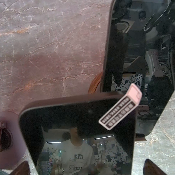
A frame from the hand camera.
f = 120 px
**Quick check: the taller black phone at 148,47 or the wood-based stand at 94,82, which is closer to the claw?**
The taller black phone.

